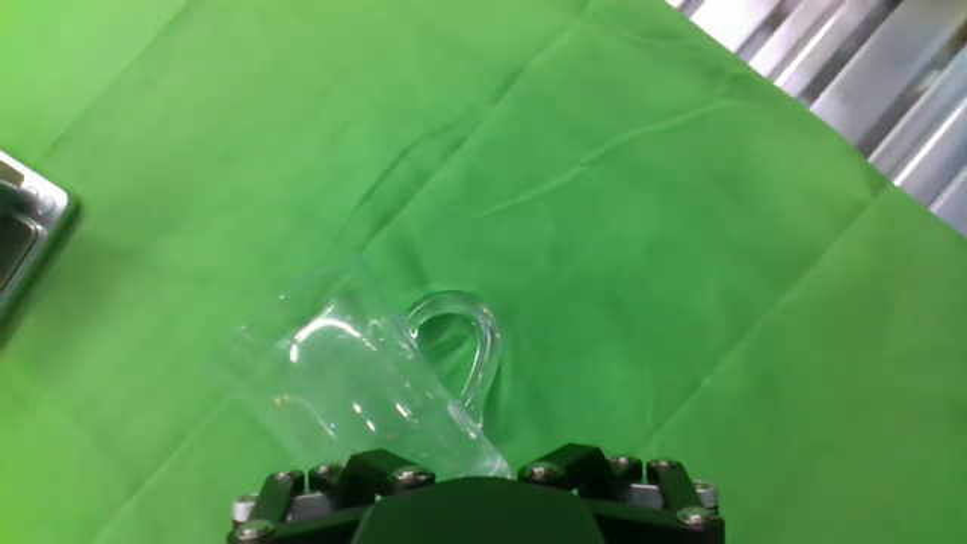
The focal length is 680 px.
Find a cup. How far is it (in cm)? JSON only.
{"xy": [334, 378], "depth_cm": 36.6}
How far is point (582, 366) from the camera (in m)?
0.355
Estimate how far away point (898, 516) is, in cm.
33.2
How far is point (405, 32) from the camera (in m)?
0.384
